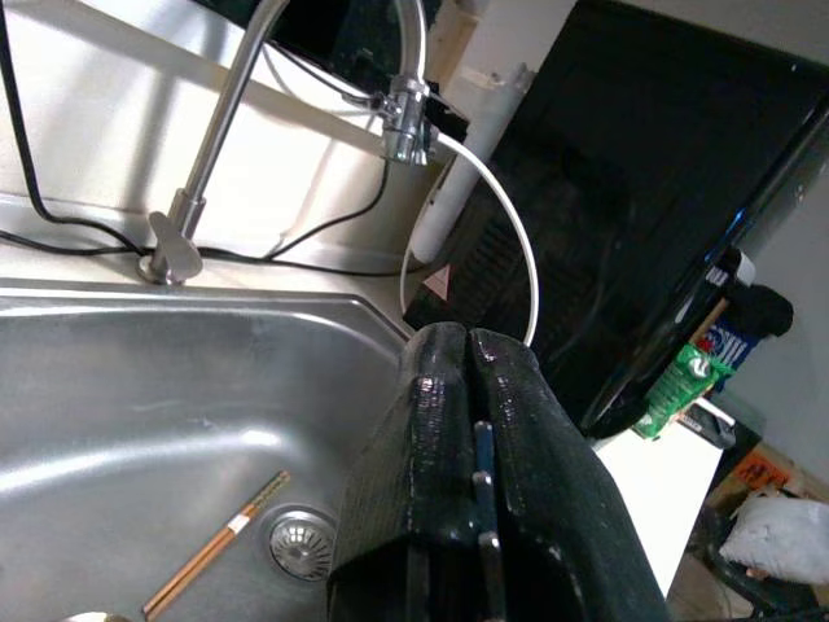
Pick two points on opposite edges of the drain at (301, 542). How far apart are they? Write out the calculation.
True size ≈ 7.7 cm
Edges: (297, 577), (305, 510)
Size in pixels = sqrt((305 - 297)^2 + (577 - 510)^2) = 67 px
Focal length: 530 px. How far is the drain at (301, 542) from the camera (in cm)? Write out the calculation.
Distance = focal length * true size / size in pixels = 530 * 7.7 / 67 = 60.9 cm
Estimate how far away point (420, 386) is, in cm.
7.5
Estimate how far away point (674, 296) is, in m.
0.54
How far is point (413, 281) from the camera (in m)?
0.78
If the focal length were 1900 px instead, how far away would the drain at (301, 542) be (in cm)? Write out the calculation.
Distance = focal length * true size / size in pixels = 1900 * 7.7 / 67 = 218.4 cm
